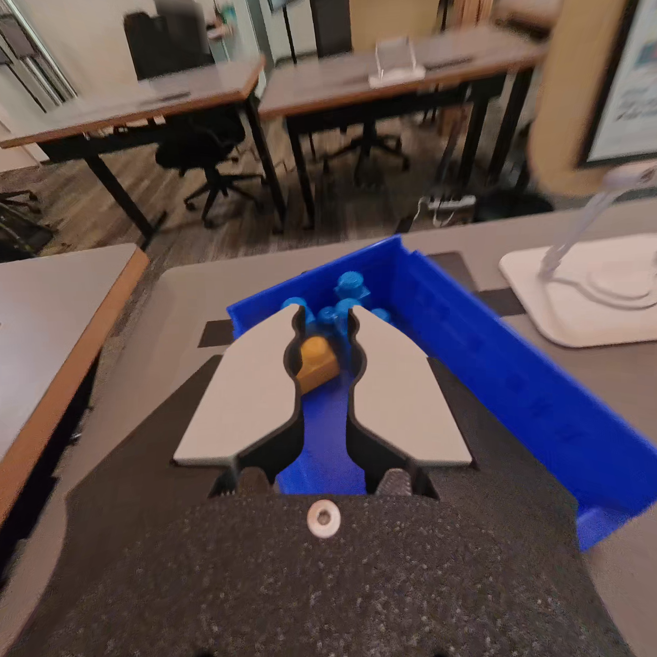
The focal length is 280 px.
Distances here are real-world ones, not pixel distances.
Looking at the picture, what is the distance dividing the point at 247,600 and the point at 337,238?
1.754 metres

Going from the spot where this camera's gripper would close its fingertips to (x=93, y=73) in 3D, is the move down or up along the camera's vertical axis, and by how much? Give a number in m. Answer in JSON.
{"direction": "up", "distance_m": 3.061}

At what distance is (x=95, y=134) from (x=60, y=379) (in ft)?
5.656

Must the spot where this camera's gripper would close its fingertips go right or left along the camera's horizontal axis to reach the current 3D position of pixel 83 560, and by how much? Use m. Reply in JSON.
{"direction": "left", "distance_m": 0.040}

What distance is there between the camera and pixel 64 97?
342.9cm

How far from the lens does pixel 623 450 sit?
17.5cm

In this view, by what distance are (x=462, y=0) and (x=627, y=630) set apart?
9.031 ft

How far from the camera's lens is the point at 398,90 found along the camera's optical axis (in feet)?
3.778

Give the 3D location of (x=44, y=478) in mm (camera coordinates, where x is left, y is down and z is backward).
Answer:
(339, 180, -329)

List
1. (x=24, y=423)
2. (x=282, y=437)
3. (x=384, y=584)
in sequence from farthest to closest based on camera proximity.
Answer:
(x=24, y=423)
(x=282, y=437)
(x=384, y=584)

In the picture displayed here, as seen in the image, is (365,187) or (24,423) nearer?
(24,423)

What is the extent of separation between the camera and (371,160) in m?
2.234

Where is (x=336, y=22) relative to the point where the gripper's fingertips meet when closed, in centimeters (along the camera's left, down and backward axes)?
(-5.0, -183.0, -151.5)

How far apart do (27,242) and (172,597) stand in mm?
3214

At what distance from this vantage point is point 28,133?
1.295m

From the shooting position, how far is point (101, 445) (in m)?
0.331

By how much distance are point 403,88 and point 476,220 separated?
0.740 meters

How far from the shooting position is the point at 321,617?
0.039m

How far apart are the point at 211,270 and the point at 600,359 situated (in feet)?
1.857

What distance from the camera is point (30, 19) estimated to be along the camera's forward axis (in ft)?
9.789

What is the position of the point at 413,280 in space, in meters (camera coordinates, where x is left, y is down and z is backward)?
(-0.097, -0.055, -0.316)

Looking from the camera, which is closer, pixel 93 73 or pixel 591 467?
pixel 591 467

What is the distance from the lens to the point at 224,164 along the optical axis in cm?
266.8

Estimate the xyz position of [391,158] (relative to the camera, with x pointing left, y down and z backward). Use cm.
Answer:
(-50.4, -134.9, -218.9)

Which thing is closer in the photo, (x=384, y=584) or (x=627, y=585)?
(x=384, y=584)

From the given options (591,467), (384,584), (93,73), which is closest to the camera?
(384,584)

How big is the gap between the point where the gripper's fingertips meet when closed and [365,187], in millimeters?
2132
